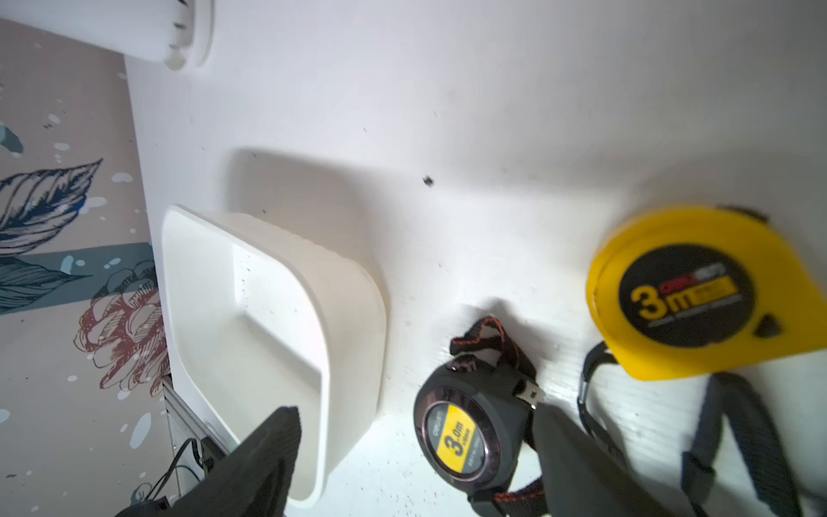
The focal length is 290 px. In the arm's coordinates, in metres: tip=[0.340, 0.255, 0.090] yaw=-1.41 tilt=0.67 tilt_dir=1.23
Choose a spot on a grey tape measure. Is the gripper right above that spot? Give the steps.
Grey tape measure: pixel (465, 443)
Going straight down, the gripper lands at: (499, 335)
Offset right in the image ≈ -0.004 m
Offset up in the image ≈ -0.044 m
Image right, in the arm's axes = (cos(yaw), sin(yaw)) = (cos(-1.41), sin(-1.41)) = (0.160, -0.987)
Image up, in the arm's axes = (-sin(yaw), cos(yaw)) = (0.987, 0.160)
Move = offset right × image right + offset up × image up = -0.004 × (0.160, -0.987) + (-0.044) × (0.987, 0.160) = (-0.044, -0.003) m
Target = tip + move = (0.340, 0.255) + (-0.044, -0.003) = (0.296, 0.252) m
Length of the move = √((-0.044)² + (-0.003)²) = 0.044 m
Lined up (within 0.02 m)? 0.044 ≥ 0.02, so no
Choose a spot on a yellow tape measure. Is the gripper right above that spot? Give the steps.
Yellow tape measure: pixel (689, 291)
Going straight down, the gripper lands at: (499, 335)
Offset right in the image ≈ 0.070 m
Offset up in the image ≈ 0.038 m
Image right, in the arm's axes = (cos(yaw), sin(yaw)) = (cos(-1.41), sin(-1.41)) = (0.160, -0.987)
Image up, in the arm's axes = (-sin(yaw), cos(yaw)) = (0.987, 0.160)
Move = offset right × image right + offset up × image up = 0.070 × (0.160, -0.987) + 0.038 × (0.987, 0.160) = (0.049, -0.063) m
Target = tip + move = (0.340, 0.255) + (0.049, -0.063) = (0.389, 0.192) m
Length of the move = √(0.049² + (-0.063)²) = 0.080 m
Lined up (within 0.02 m)? 0.080 ≥ 0.02, so no
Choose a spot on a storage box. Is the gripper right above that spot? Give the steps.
Storage box: pixel (268, 313)
Going straight down, the gripper lands at: (499, 335)
Offset right in the image ≈ -0.239 m
Offset up in the image ≈ -0.037 m, after correcting for the viewing angle (in raw pixels, the point is above the landing spot)
Image right, in the arm's axes = (cos(yaw), sin(yaw)) = (cos(-1.41), sin(-1.41)) = (0.160, -0.987)
Image up, in the arm's axes = (-sin(yaw), cos(yaw)) = (0.987, 0.160)
Move = offset right × image right + offset up × image up = -0.239 × (0.160, -0.987) + (-0.037) × (0.987, 0.160) = (-0.075, 0.230) m
Target = tip + move = (0.340, 0.255) + (-0.075, 0.230) = (0.265, 0.485) m
Length of the move = √((-0.075)² + 0.230²) = 0.242 m
Lined up (within 0.02 m)? 0.242 ≥ 0.02, so no
